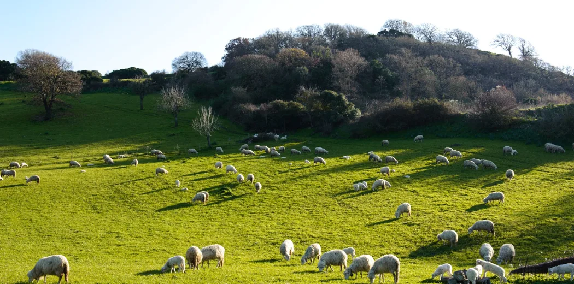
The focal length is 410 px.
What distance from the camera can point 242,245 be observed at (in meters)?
20.6

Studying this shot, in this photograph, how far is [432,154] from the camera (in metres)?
41.4

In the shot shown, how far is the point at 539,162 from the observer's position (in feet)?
119

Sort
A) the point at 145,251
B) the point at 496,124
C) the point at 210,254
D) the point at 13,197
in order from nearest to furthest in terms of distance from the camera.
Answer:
the point at 210,254, the point at 145,251, the point at 13,197, the point at 496,124

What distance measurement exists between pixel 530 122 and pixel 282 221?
1509 inches

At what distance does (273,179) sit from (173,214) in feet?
32.8

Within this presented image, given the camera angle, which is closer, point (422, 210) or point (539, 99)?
point (422, 210)

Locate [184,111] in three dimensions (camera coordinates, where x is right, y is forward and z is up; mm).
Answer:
(-19590, 78500, 5903)

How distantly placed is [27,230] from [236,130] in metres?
45.5

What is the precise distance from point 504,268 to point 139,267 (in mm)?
14454

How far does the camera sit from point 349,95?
7581 cm

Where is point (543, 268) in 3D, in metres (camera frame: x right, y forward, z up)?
(8.98, 14.37, -4.43)

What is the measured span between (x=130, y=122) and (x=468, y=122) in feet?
173

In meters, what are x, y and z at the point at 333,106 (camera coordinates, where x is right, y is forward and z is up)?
(7.15, 62.84, 5.39)

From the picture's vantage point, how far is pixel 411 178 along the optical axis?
3212 cm

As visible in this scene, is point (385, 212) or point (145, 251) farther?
point (385, 212)

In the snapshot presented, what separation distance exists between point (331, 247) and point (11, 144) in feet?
169

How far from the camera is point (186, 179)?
34.5 meters

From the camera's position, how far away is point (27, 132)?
61.7m

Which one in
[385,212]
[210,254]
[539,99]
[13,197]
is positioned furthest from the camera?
[539,99]

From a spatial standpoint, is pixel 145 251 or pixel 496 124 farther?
pixel 496 124

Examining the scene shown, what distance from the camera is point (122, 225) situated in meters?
24.5

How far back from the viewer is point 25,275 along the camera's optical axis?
49.6ft
